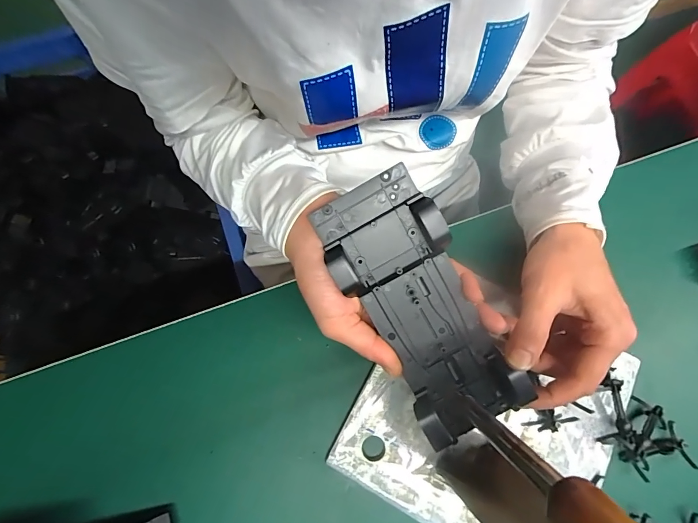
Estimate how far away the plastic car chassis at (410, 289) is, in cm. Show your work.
Opposite edges: (360, 184), (492, 415)
Actual span ≈ 18.1 cm
Span in pixels = √((492 − 360)² + (415 − 184)²) = 266 px
Focal length ≈ 360 px
Depth = focal length × actual span ÷ span in pixels = 360 × 18.1 ÷ 266 = 24.5 cm
